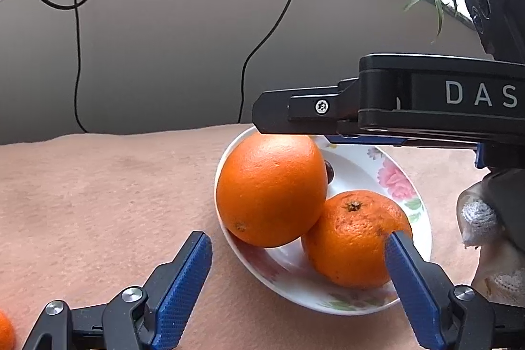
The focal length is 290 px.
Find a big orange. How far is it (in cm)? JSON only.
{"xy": [272, 179], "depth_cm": 14.7}
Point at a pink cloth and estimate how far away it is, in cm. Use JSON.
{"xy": [71, 218], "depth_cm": 15.4}
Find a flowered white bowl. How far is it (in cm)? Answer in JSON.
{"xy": [285, 270], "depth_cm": 17.8}
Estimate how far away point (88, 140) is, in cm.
20.4
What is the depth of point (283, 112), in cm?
11.6
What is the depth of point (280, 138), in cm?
16.2
